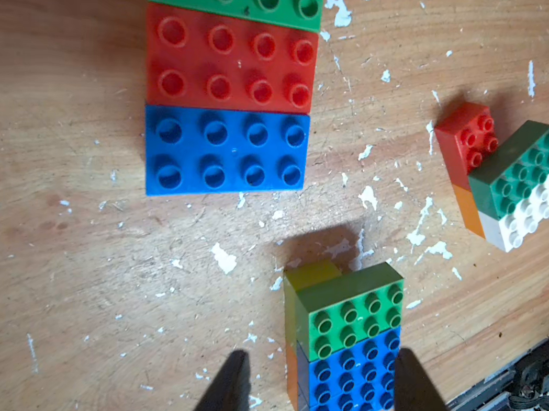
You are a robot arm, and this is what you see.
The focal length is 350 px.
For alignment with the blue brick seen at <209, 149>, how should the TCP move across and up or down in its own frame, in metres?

0.04 metres left, 0.03 metres up

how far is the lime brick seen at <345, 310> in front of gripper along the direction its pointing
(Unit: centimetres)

about 8 centimetres

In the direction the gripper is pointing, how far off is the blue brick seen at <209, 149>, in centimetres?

about 6 centimetres

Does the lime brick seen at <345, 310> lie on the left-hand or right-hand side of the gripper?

right

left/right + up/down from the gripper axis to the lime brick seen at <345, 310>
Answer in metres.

0.01 metres right, 0.06 metres down

